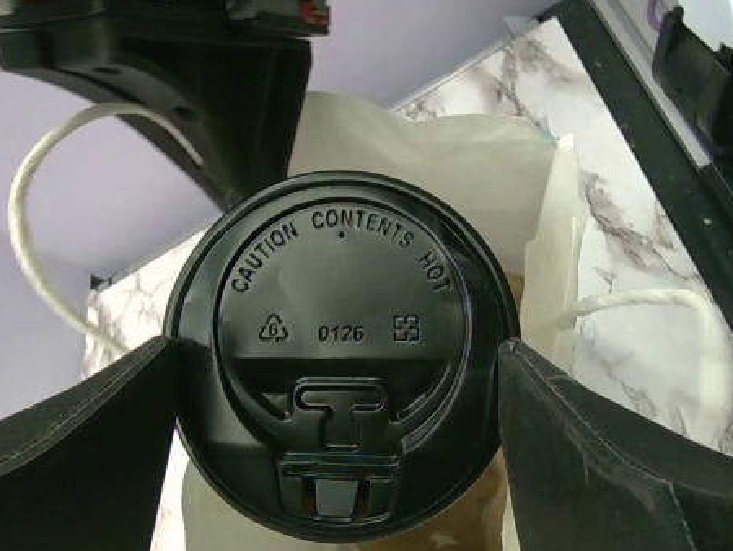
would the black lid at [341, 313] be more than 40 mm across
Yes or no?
Yes
